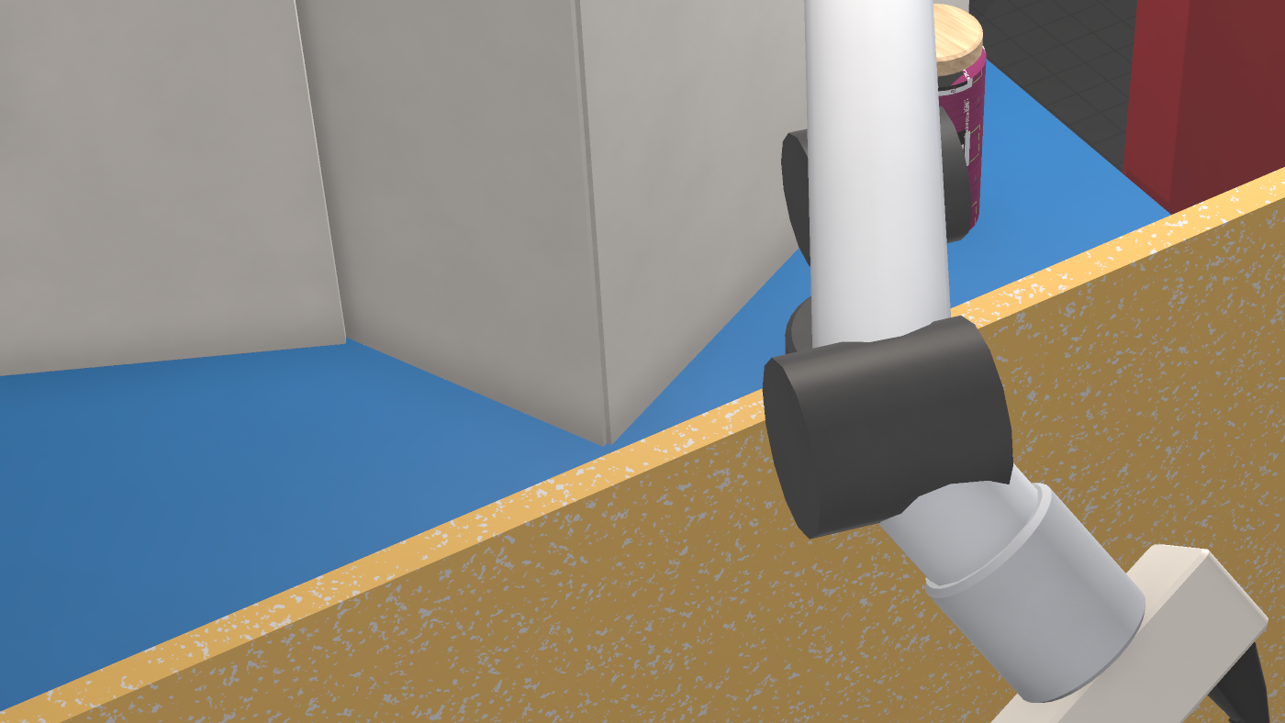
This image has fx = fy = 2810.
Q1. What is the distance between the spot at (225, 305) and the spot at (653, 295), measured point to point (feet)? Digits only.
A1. 0.9

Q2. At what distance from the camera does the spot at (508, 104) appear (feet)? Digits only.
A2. 5.2

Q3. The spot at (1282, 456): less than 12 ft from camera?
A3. yes

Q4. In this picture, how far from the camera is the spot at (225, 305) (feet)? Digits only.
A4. 5.9

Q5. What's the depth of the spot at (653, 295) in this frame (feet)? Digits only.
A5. 5.6

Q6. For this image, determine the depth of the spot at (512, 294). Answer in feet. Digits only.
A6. 5.6

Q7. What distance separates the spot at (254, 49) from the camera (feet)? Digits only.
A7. 5.4

